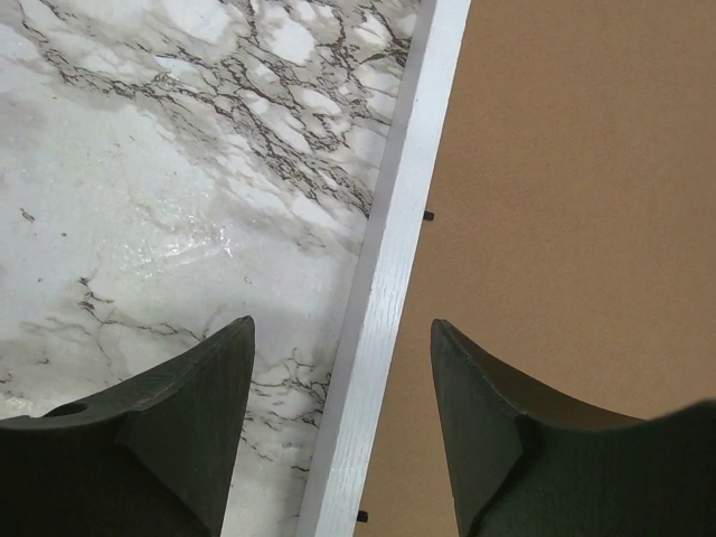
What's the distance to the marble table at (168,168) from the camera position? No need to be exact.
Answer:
Somewhere near 0.19m.
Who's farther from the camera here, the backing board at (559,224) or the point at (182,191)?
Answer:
The backing board at (559,224).
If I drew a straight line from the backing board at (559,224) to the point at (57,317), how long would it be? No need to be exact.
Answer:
Looks like 0.25m.
